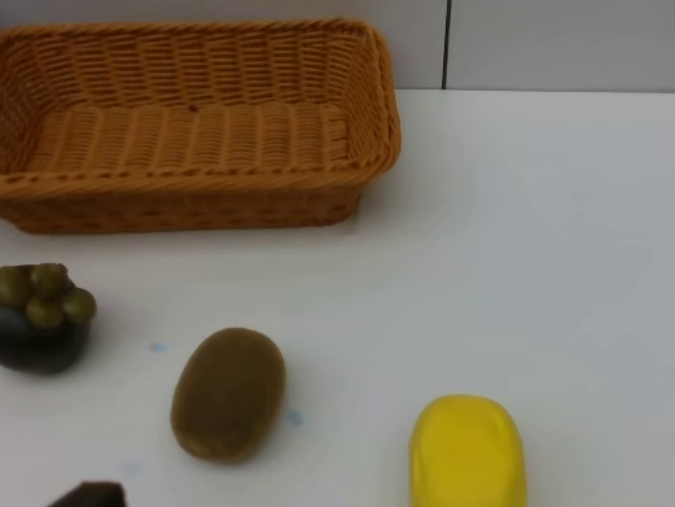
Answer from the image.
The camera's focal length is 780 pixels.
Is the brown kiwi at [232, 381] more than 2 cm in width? yep
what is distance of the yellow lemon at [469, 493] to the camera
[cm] 35.7 cm.
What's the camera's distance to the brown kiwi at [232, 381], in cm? Depth: 41.6 cm.
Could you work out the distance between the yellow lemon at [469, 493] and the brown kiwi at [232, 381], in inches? 5.6 in or so.
